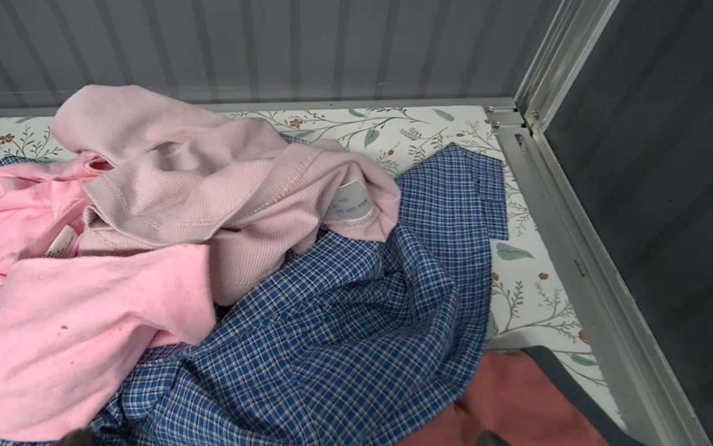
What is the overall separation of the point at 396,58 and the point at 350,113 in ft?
0.257

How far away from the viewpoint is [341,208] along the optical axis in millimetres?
260

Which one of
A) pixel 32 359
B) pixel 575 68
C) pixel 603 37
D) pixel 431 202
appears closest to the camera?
pixel 32 359

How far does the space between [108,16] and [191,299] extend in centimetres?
38.9

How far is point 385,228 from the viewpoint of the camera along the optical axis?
289mm

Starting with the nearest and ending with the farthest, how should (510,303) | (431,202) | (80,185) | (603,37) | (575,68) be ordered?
(80,185), (510,303), (431,202), (603,37), (575,68)

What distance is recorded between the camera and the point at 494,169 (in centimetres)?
43.2

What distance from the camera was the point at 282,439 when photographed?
0.647ft

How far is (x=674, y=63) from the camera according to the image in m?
0.350

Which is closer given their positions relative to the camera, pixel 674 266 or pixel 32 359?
pixel 32 359

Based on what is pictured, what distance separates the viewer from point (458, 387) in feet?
0.821

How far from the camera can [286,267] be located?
0.816ft

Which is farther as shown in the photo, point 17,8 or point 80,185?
point 17,8

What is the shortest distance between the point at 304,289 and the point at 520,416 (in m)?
0.156

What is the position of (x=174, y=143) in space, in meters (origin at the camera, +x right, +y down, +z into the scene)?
(-0.143, -0.058, 0.279)

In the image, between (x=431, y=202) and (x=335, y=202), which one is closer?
(x=335, y=202)

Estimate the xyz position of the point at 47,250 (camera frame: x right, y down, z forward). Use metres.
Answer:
(-0.197, 0.016, 0.211)

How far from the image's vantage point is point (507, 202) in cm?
41.5

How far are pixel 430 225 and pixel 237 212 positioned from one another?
22.7 cm

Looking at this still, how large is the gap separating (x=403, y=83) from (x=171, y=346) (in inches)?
15.63

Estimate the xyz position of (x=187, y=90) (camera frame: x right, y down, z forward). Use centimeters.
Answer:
(-22.3, -16.3, 47.4)

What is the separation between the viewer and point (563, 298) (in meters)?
0.358

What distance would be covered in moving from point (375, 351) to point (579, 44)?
14.93 inches
